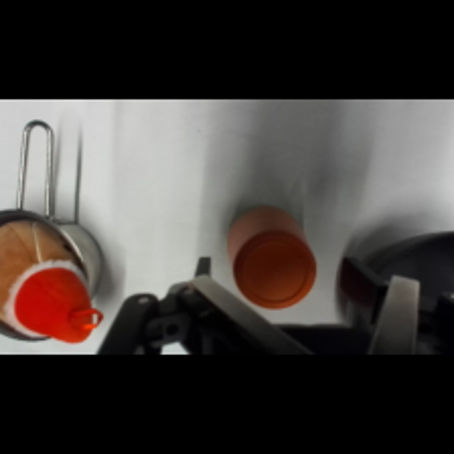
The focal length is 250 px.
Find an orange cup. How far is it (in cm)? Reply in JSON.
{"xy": [274, 266], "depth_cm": 17.3}
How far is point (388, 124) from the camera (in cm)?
24.2
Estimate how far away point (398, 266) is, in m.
0.257
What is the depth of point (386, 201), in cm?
25.2
